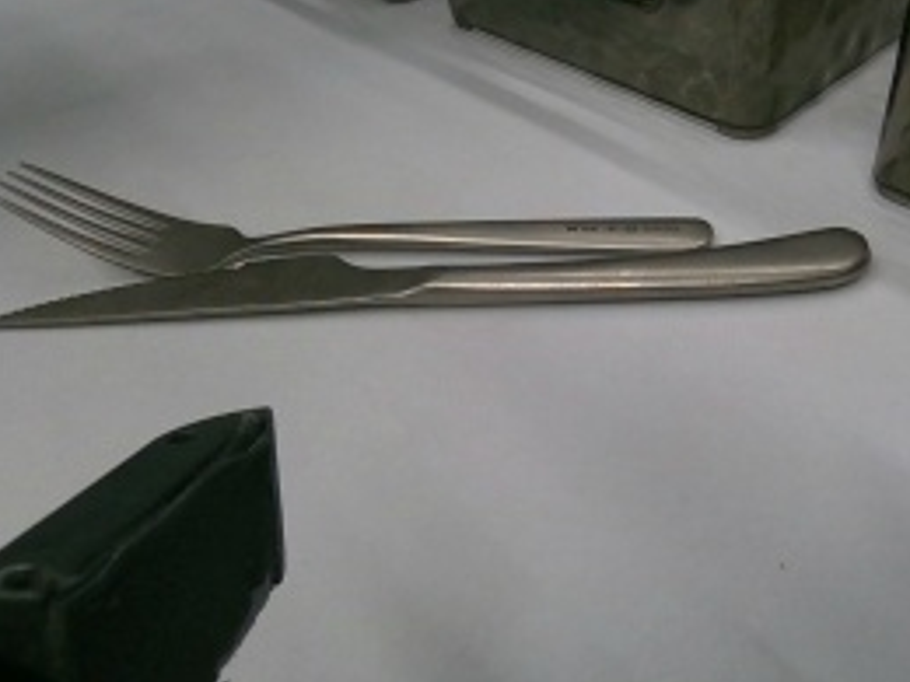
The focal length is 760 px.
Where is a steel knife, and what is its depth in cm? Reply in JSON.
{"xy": [435, 281], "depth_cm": 19.1}
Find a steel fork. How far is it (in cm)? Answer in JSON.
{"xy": [491, 236], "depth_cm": 20.2}
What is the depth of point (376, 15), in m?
0.32
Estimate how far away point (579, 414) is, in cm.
16.3
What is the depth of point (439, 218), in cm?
21.6
